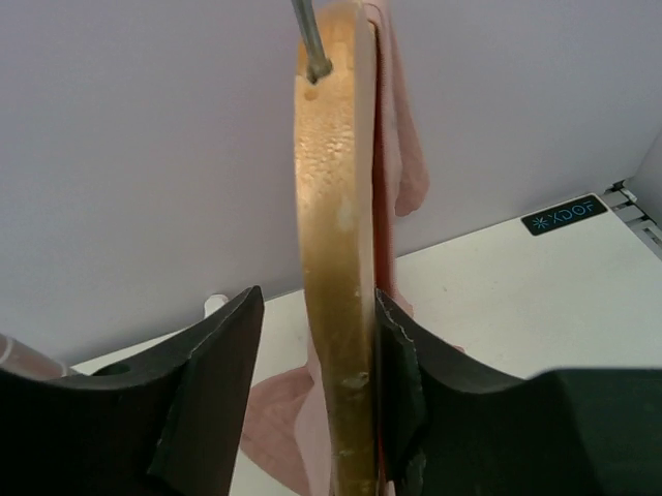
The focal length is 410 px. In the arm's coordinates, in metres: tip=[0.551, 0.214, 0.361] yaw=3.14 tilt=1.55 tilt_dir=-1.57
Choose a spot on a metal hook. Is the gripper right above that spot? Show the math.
Metal hook: pixel (321, 67)
Going straight down, the gripper lands at: (391, 468)
Error right in the picture ~ 0.020 m (measured parallel to the ground, though from here the point appears left of the landing spot)
Error up in the picture ~ 0.011 m
Picture right, in the arm's axes = (cos(yaw), sin(yaw)) = (cos(3.14), sin(3.14)) = (-1.000, 0.002)
Picture up, in the arm's axes = (-sin(yaw), cos(yaw)) = (-0.002, -1.000)
Move = error right * picture right + error up * picture up = 0.020 * (-1.000, 0.002) + 0.011 * (-0.002, -1.000) = (-0.020, -0.011) m
Goal = tip + move = (0.551, 0.214) + (-0.020, -0.011) = (0.531, 0.203) m
Distance to move = sqrt((-0.020)**2 + (-0.011)**2) = 0.023 m
Lined up (within 0.02 m)? 0.023 >= 0.02, so no
